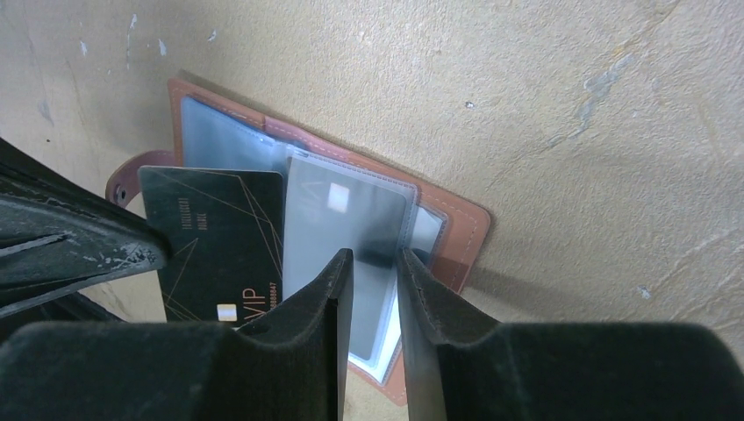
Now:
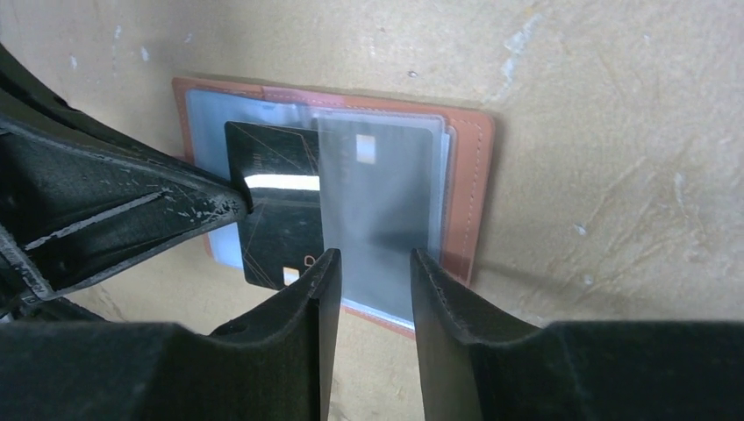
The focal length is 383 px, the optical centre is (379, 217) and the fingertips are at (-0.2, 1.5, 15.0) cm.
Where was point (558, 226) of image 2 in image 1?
[618, 286]
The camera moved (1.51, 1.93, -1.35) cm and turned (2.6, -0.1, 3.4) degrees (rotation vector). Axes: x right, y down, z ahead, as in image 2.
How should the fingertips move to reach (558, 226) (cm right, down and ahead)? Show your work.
Match in image 1: (618, 286)
Lens distortion: small
Without the rotation = (618, 286) rotated by (-2.6, 0.1, -3.4) degrees = (625, 290)
Shift in x = 625 − 558 = 67 px
Pixels from centre = 625 − 379 = 246 px
Depth = (focal length × move right − pixels from centre × move ahead) ÷ shift = (383 × 1.51 − 246 × (-1.35)) ÷ 67 = (578.33 − (-332.1)) ÷ 67 = 910.43 ÷ 67 = 13.6 cm
Right of the camera = (x − centre x) × depth ÷ focal length = (558 − 379) × 13.6 ÷ 383 = 6.4 cm
Down from the camera = (y − centre y) × depth ÷ focal length = (226 − 217) × 13.6 ÷ 383 = 0.3 cm
From the fingertips = (right, down, depth) − fingertips = (6.4, 0.3, 13.6) − (-0.2, 1.5, 15.0) = (6.6, -1.2, -1.4) cm
Between the fingers? no
